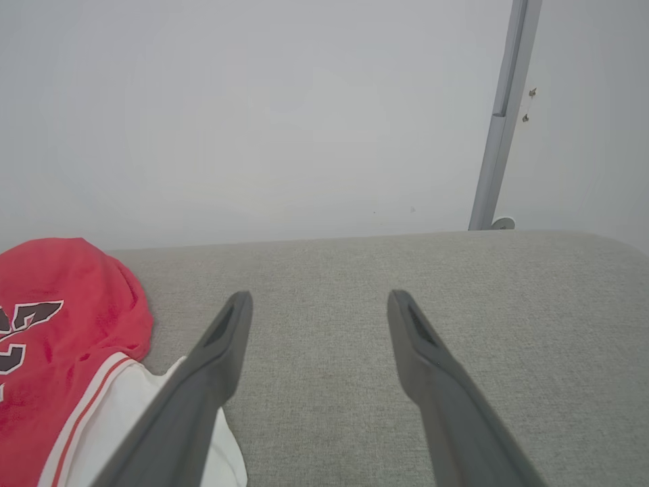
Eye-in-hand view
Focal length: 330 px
Which of these is closer to the viewer: the surface at (61, 262) or the garment located at (15, 366)?
a) the garment located at (15, 366) b) the surface at (61, 262)
a)

From where this photo was taken, how far away is the surface at (284, 369)?
a) 0.496 metres b) 0.257 metres
b)

If you measured from the camera, would the surface at (620, 35) or the surface at (434, 387) be closer?
a) the surface at (434, 387) b) the surface at (620, 35)
a)

What is the distance between the camera and the surface at (9, 222)?
a) 0.178 metres b) 0.571 metres c) 1.022 metres d) 0.319 metres
b)

Not the pixel distance, the real one: how far is the garment located at (15, 366) from the surface at (228, 216)?
a) 0.374 metres b) 0.220 metres
a)

What's the length of the vector from the surface at (284, 369) to the surface at (61, 262)?
a) 0.249 metres b) 0.516 metres
a)

Quick check: how far is the surface at (620, 35) from the surface at (434, 387)?
a) 1.203 metres b) 1.982 metres c) 0.443 metres d) 0.731 metres
d)

nearer the camera? the surface at (442, 257) or the surface at (228, 216)
a) the surface at (442, 257) b) the surface at (228, 216)
a)

